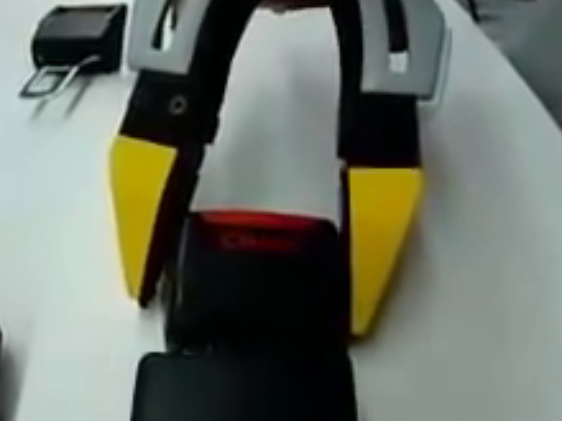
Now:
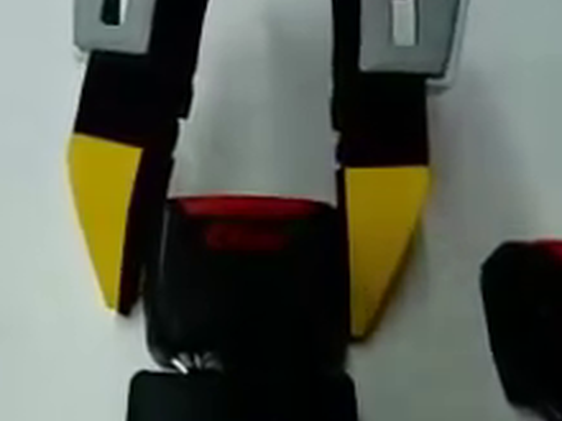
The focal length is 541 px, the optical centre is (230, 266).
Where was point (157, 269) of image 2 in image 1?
moved
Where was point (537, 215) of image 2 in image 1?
hidden
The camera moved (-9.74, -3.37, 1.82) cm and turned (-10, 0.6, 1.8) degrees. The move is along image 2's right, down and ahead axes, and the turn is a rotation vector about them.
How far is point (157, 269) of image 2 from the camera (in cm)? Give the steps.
Same point in image 1: it moved, so can't triangulate
Depth: about 13.4 cm
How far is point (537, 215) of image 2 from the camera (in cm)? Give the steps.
Same point in image 1: hidden, so can't triangulate
Depth: about 17.0 cm
